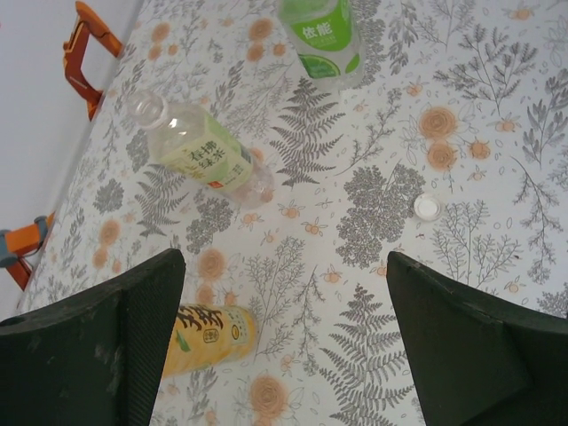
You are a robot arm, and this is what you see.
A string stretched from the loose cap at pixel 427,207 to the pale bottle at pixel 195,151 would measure 0.250 m.
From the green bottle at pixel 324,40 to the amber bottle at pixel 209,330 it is 0.283 m.
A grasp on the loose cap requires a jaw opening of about 0.028 m.
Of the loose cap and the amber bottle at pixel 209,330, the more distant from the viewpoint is the loose cap.
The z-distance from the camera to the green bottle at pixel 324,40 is 0.315 m.
